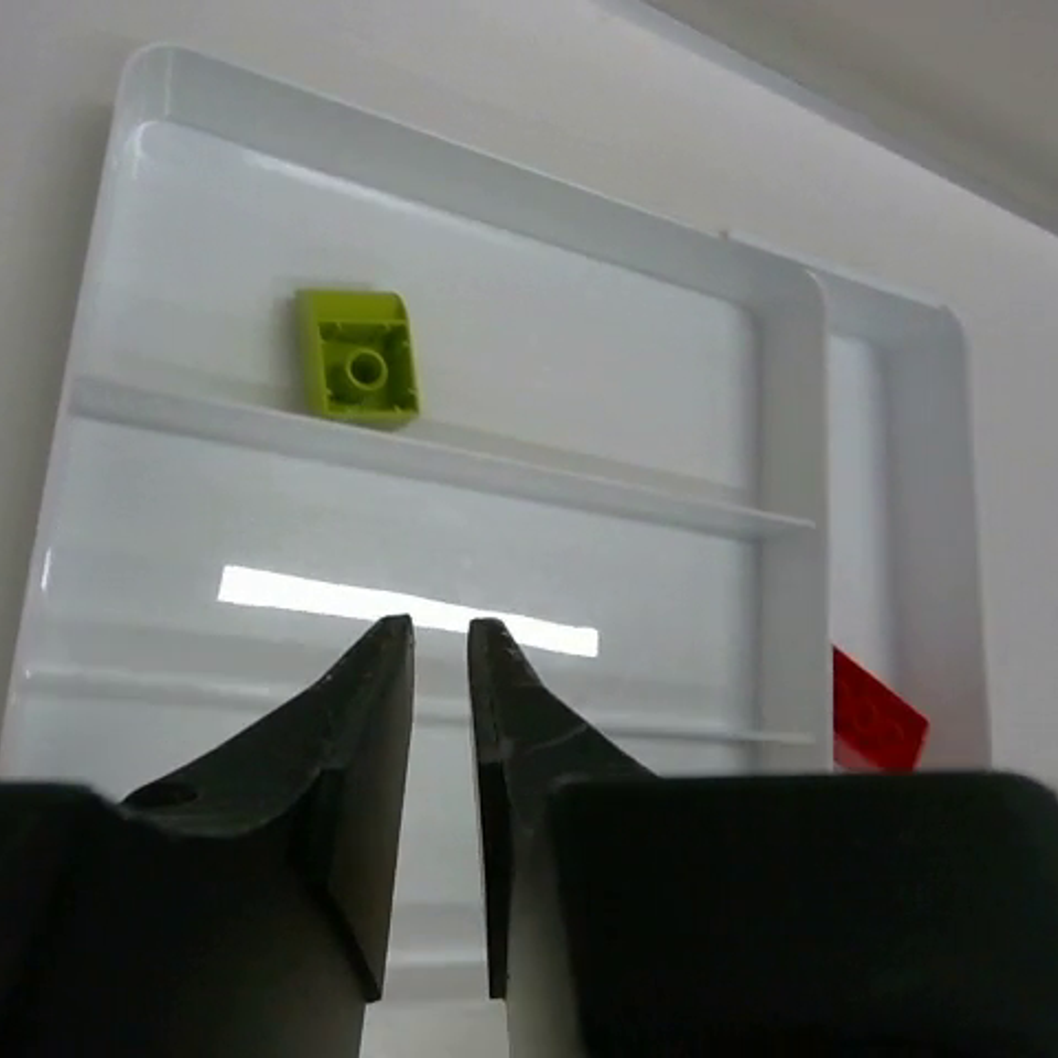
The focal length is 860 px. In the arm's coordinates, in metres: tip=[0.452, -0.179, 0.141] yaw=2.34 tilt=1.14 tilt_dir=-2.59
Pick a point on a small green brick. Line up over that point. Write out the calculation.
Small green brick: pixel (355, 336)
Going straight down, the gripper lands at: (286, 674)
Error right in the picture ≈ 0.012 m
Error up in the picture ≈ 0.103 m
Picture right, in the arm's axes = (cos(yaw), sin(yaw)) = (cos(2.34), sin(2.34)) = (-0.696, 0.718)
Picture up, in the arm's axes = (-sin(yaw), cos(yaw)) = (-0.718, -0.696)
Move = error right · picture right + error up · picture up = 0.012 · (-0.696, 0.718) + 0.103 · (-0.718, -0.696) = (-0.082, -0.063) m
Goal = tip + move = (0.452, -0.179) + (-0.082, -0.063) = (0.370, -0.242) m
Length of the move = √((-0.082)² + (-0.063)²) = 0.103 m
Lined up already (within 0.02 m)? 0.103 ≥ 0.02, so no
